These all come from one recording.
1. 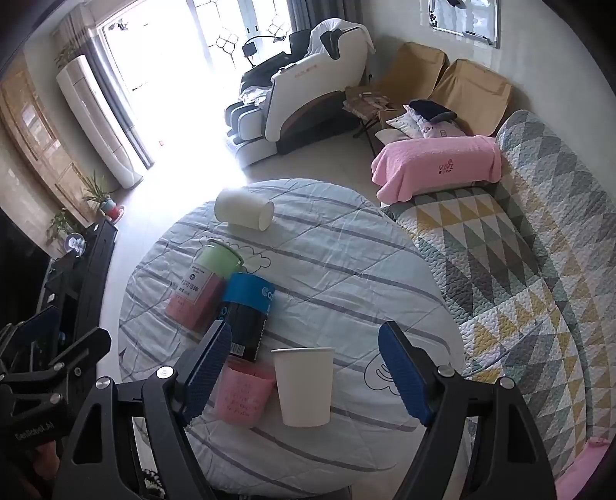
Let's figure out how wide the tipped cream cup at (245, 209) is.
60 millimetres.
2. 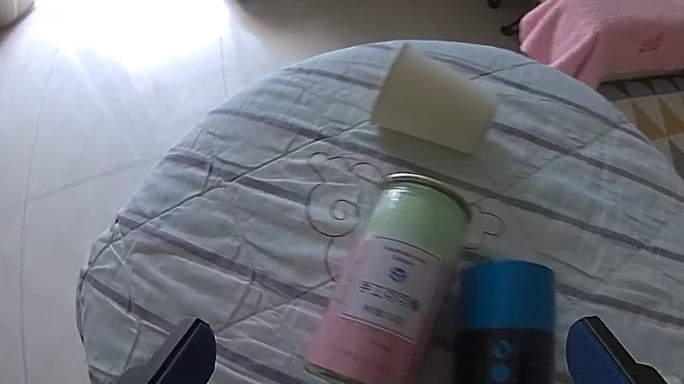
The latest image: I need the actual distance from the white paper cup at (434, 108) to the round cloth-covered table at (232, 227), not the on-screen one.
176 millimetres.
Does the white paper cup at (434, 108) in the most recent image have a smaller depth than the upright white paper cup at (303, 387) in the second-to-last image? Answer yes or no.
No.
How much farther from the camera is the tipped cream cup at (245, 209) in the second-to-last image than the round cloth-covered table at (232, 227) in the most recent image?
69 millimetres.
